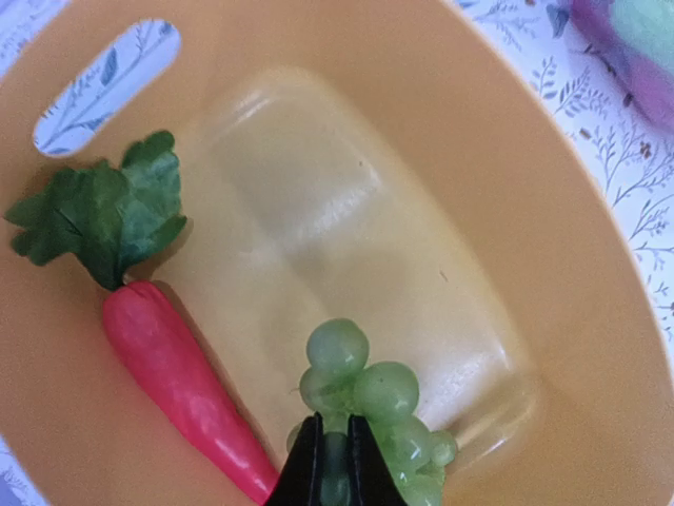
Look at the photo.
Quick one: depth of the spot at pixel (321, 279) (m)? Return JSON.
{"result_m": 0.194}

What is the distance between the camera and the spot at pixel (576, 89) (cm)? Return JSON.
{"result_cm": 18.8}

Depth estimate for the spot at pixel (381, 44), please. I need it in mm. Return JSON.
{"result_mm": 121}

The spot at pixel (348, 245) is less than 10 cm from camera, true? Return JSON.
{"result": false}

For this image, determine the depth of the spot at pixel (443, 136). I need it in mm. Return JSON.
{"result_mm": 133}

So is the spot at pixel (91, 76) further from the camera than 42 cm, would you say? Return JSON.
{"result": false}

